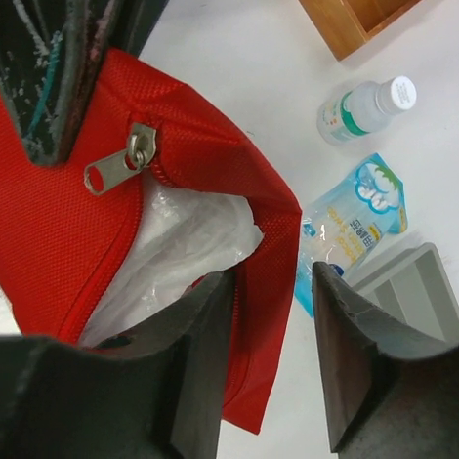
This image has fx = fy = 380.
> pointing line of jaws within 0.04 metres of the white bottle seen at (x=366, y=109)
nope
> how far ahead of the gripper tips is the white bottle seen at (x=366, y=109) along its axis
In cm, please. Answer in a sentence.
The forward distance from the fingertips along the gripper's axis to the white bottle seen at (x=366, y=109) is 20.5 centimetres.
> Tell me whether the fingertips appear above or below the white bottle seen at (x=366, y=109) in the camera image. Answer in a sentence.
The fingertips appear below the white bottle seen at (x=366, y=109) in the camera image.
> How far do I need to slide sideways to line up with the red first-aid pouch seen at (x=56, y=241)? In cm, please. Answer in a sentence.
To line the gripper up with the red first-aid pouch seen at (x=56, y=241), it needs to move 6.4 centimetres to the left.
